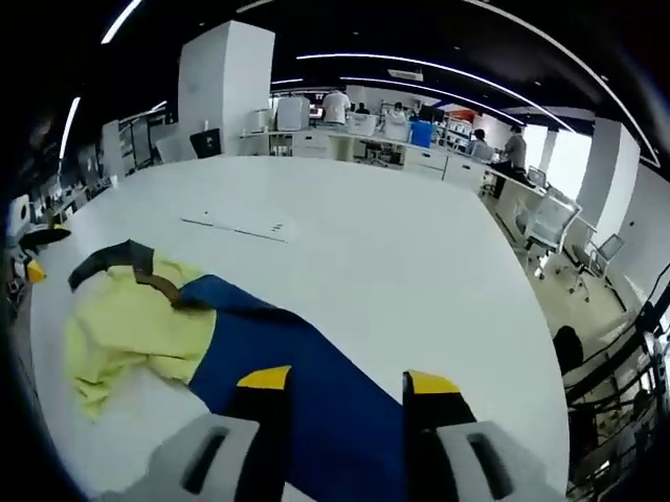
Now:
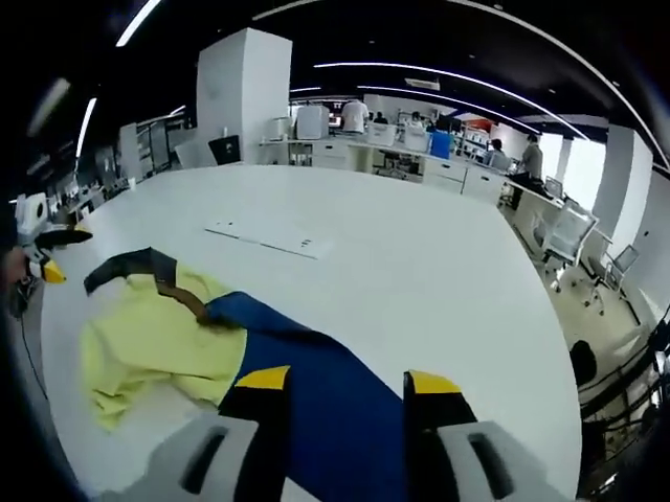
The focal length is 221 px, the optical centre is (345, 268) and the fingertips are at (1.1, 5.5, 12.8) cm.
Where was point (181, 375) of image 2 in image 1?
[155, 356]
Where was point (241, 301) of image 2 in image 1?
[212, 284]
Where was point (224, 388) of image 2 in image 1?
[193, 367]
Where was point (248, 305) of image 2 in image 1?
[220, 288]
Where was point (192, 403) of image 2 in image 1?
[164, 382]
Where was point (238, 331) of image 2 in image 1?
[208, 312]
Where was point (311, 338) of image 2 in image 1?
[276, 315]
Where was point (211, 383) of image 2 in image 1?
[182, 362]
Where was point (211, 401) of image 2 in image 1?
[181, 379]
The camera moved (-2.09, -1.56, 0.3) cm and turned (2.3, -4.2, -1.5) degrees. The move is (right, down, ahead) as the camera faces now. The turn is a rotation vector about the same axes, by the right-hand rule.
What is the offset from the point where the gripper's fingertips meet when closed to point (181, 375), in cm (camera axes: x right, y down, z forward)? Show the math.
In image 1: (155, 356)
Lens distortion: too large to triangulate
Estimated depth ≈ 14.9 cm
Right of the camera ≈ -15.6 cm
Down from the camera ≈ 10.2 cm
From the fingertips = (right, down, depth) − fingertips = (-15.6, 10.2, 14.9) − (1.1, 5.5, 12.8) = (-16.7, 4.7, 2.1) cm
Would closing now pinch that exact spot? no
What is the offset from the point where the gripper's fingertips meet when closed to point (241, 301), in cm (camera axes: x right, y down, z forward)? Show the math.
In image 1: (212, 284)
Lens distortion: too large to triangulate
Estimated depth ≈ 24.4 cm
Right of the camera ≈ -12.6 cm
Down from the camera ≈ 4.0 cm
From the fingertips = (right, down, depth) − fingertips = (-12.6, 4.0, 24.4) − (1.1, 5.5, 12.8) = (-13.7, -1.5, 11.6) cm
Would closing now pinch that exact spot? no
